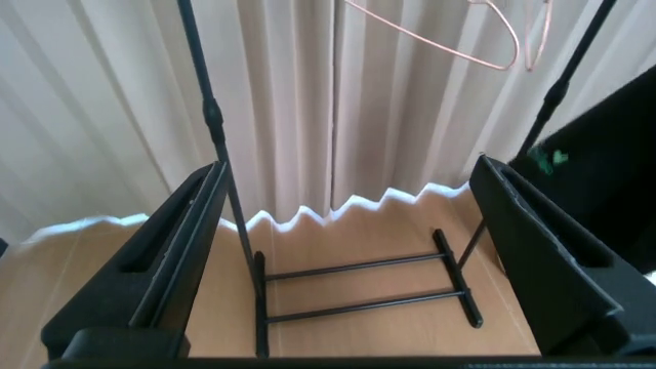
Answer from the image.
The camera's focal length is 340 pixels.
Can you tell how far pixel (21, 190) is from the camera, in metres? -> Maybe 1.197 metres.
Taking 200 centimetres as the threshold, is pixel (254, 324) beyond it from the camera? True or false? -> false
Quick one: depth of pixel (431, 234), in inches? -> I'd estimate 57.4 inches.
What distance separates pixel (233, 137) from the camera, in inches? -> Looks like 45.3 inches.
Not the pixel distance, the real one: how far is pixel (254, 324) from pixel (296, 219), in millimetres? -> About 485 millimetres apart.
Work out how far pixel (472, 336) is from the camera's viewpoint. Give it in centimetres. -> About 115.6 centimetres from the camera.
